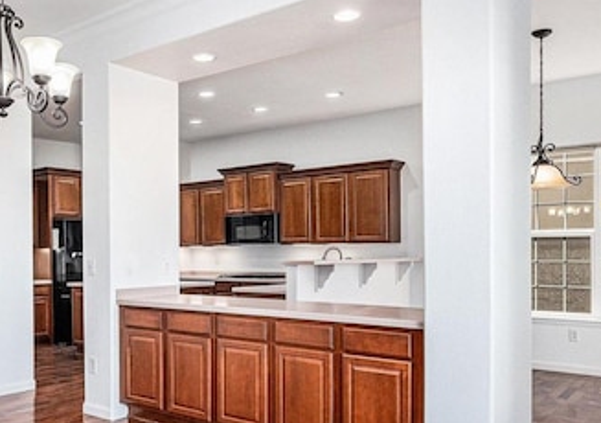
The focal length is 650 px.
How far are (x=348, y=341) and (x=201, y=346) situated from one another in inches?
43.5

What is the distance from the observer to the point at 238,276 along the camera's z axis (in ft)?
28.1

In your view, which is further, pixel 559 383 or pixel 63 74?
pixel 559 383

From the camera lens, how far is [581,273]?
704 centimetres

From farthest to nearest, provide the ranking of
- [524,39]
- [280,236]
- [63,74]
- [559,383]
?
[280,236]
[559,383]
[524,39]
[63,74]

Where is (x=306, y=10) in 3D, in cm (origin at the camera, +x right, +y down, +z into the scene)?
(1, -112, 379)

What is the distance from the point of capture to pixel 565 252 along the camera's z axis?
714 centimetres

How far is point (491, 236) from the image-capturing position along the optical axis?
305 centimetres

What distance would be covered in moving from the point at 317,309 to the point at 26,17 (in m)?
2.85

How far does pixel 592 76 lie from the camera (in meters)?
6.72

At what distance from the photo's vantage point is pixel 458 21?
126 inches

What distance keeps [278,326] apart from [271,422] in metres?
0.58

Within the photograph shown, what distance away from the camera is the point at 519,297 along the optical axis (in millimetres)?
3403

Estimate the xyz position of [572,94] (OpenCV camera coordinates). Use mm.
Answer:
(2529, -1082, 6839)

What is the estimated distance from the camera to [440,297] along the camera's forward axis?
315cm

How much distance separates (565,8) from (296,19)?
198 cm

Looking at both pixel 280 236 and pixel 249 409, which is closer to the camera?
pixel 249 409

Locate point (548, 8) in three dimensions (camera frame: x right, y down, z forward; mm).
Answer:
(1605, -1332, 4800)

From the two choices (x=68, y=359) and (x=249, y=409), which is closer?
(x=249, y=409)

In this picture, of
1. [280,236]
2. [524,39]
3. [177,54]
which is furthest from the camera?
[280,236]

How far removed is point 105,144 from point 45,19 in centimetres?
98

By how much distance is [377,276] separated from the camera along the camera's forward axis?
6388 millimetres

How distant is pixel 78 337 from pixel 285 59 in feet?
14.6
